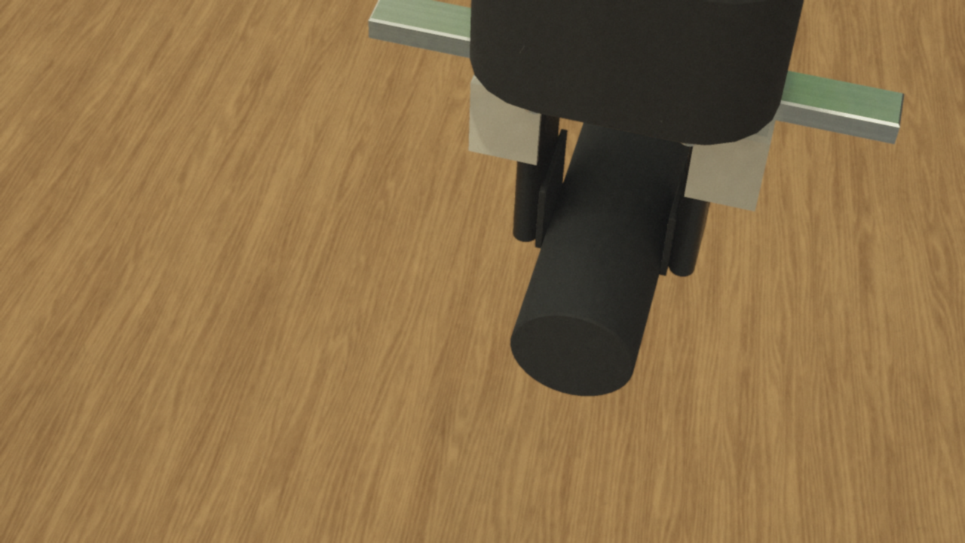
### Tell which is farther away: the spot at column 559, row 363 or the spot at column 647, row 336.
the spot at column 647, row 336

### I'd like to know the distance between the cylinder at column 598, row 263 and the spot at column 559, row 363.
~2.5 centimeters

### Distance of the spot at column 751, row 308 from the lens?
~210.7 centimeters

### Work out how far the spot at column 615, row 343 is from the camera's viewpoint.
~35.7 centimeters

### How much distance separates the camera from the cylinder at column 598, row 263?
~36.4 centimeters

